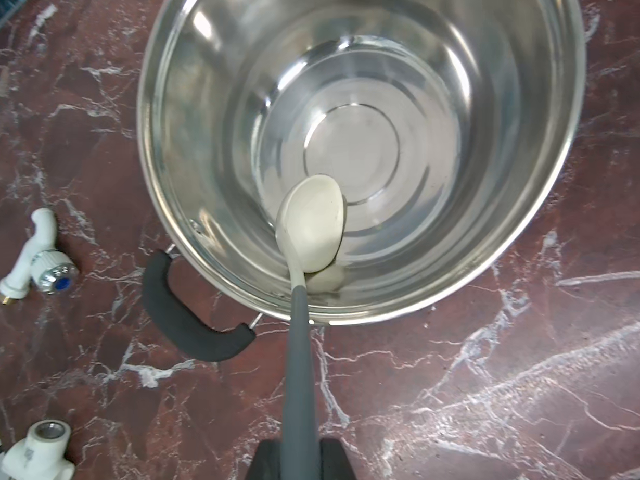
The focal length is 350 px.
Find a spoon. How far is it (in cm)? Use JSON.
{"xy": [314, 206], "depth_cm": 29.3}
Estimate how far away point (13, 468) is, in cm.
36.0
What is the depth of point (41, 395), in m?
0.40
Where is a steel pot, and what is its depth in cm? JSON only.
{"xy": [387, 65], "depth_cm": 30.7}
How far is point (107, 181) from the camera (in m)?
0.39
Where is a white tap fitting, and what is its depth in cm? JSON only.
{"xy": [43, 267], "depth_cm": 36.2}
